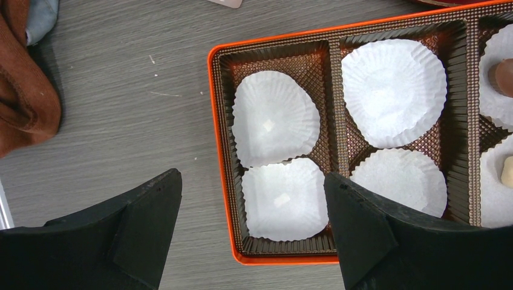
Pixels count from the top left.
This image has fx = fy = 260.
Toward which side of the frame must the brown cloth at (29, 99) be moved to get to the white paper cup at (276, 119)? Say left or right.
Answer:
Right
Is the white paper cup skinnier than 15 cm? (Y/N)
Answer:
Y
